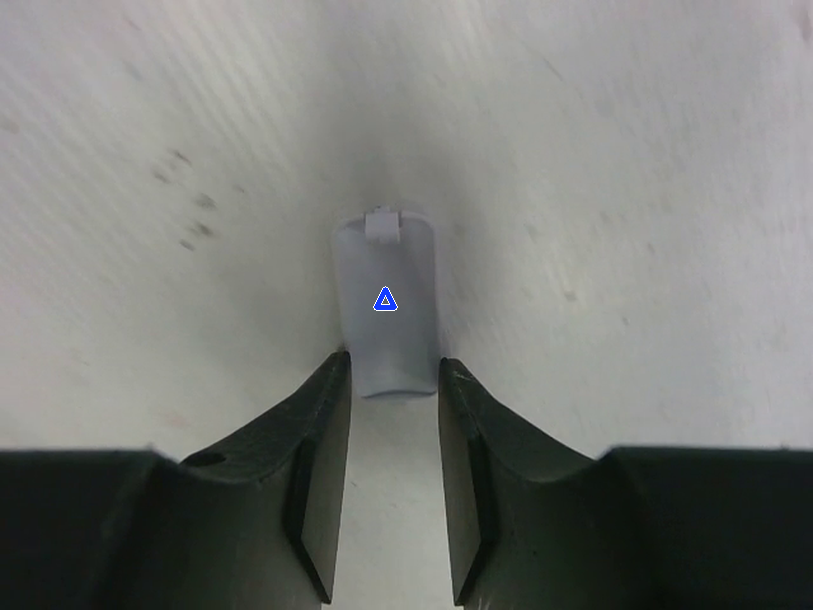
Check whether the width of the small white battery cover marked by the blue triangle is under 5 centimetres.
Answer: yes
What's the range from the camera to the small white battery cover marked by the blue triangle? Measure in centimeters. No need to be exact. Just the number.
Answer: 14
